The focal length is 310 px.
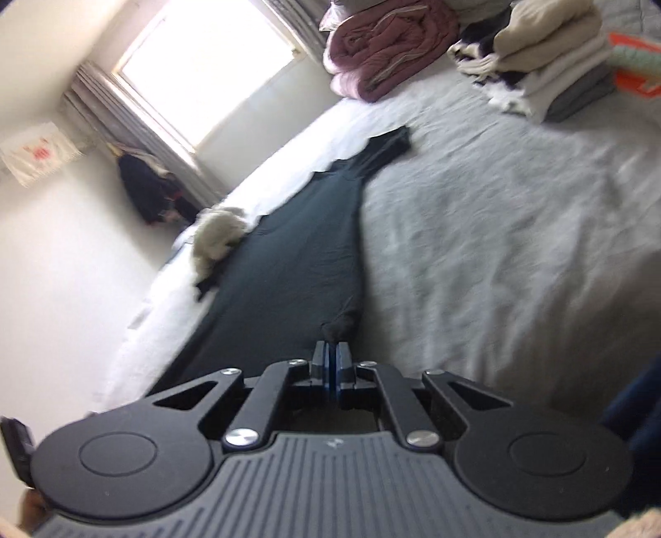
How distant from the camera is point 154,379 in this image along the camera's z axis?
57.8cm

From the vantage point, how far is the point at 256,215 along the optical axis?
2.853 feet

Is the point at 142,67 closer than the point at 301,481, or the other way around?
the point at 301,481

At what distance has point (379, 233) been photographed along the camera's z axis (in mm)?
357

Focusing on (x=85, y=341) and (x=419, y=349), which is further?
(x=85, y=341)

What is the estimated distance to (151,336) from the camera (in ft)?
2.81

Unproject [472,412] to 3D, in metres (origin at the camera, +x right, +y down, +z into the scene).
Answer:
(0.034, 0.034, 0.062)

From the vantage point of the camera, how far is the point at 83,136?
6.890 ft

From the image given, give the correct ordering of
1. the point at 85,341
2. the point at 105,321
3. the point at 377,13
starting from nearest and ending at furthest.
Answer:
the point at 377,13, the point at 85,341, the point at 105,321

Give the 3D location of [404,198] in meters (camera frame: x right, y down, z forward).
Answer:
(0.091, -0.087, 0.369)

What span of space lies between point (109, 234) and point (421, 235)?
2622 mm

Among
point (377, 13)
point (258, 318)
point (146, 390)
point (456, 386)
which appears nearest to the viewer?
point (456, 386)

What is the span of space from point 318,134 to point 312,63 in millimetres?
1559

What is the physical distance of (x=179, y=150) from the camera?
246.1cm

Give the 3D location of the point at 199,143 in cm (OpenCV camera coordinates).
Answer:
(-122.5, -118.0, 254.3)

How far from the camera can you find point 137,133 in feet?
7.43

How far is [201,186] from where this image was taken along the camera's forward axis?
103.00 inches

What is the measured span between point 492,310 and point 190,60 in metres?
3.11

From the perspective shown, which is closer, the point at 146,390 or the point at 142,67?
the point at 146,390

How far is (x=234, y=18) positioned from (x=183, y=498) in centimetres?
309.9

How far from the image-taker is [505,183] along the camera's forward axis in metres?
0.26

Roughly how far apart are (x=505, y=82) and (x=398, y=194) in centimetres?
20.6

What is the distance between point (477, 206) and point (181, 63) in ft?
10.01
